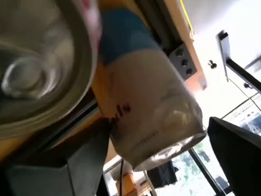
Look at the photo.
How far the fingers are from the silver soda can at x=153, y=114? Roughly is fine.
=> 15 millimetres
